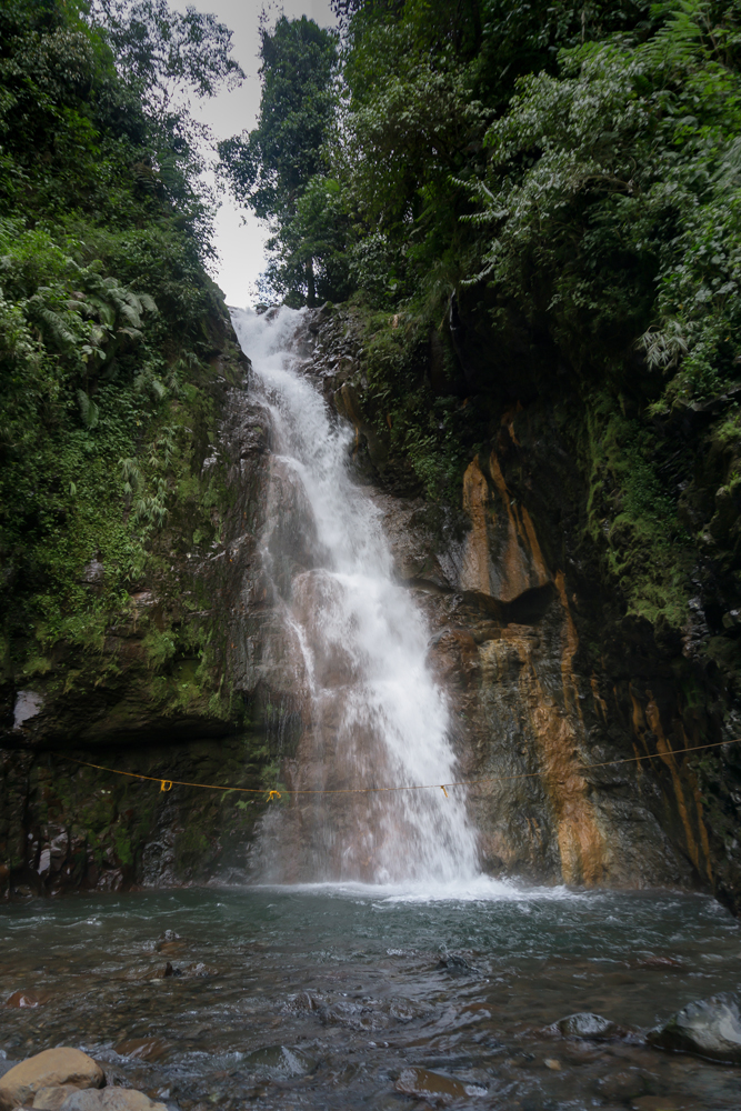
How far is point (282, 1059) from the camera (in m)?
3.086
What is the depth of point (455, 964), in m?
4.621
